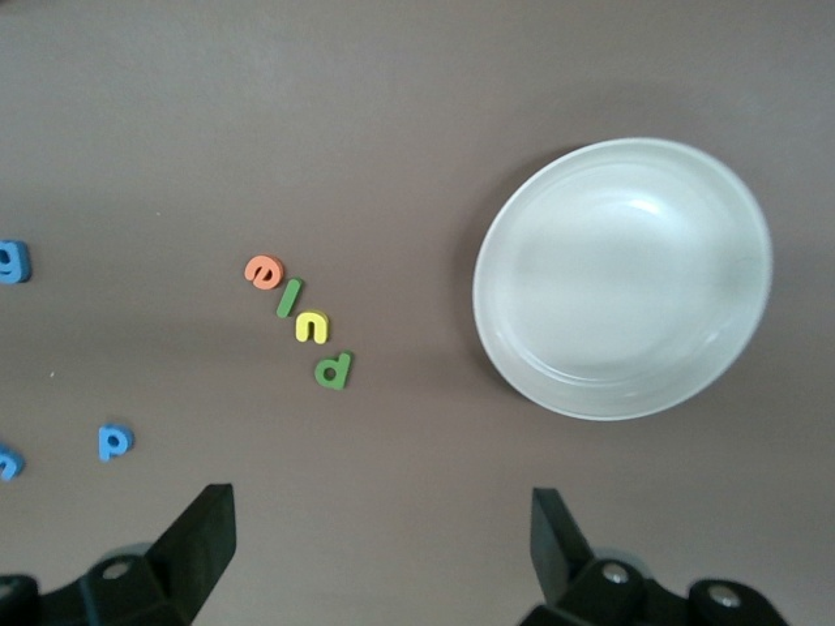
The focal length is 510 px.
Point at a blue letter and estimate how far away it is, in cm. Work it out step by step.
Position in the image: (12, 260)
Endpoints: (15, 240), (15, 283)
Size in pixels = 283 - 240 = 43 px
True size ≈ 3.3 cm
Distance from the camera = focal length · true size / size in pixels = 510 · 3.3 / 43 = 39.1 cm
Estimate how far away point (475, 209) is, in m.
0.357
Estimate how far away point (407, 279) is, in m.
0.375
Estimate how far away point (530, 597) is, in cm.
45.8
